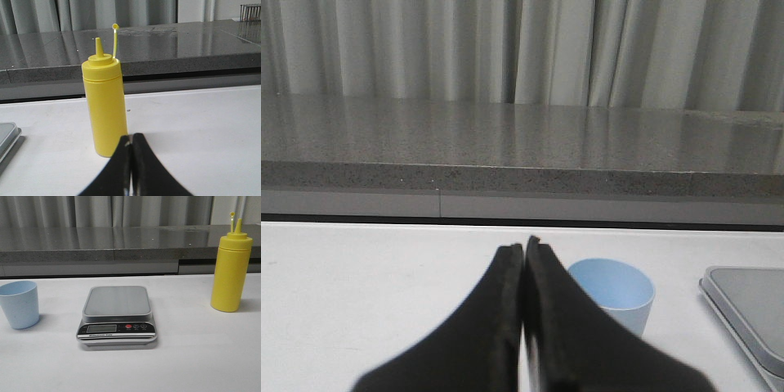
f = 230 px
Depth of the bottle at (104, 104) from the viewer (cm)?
35.4

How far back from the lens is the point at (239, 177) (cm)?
33.9

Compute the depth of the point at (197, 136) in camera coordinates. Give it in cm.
43.4

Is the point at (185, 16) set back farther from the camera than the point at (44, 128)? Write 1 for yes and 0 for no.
1

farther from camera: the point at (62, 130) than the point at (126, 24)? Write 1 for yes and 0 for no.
0

